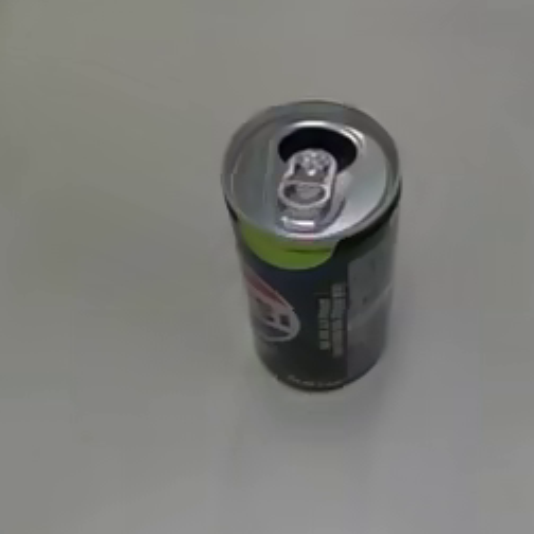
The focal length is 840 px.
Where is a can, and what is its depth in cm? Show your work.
Location: (314, 212)
Endpoints: (238, 245), (393, 245)
Size in pixels = 393 - 238 = 155 px
True size ~ 4.7 cm
Depth = focal length * true size / size in pixels = 840 * 4.7 / 155 = 25.5 cm
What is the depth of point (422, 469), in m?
0.30
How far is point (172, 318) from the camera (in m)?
0.34
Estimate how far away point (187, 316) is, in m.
0.34
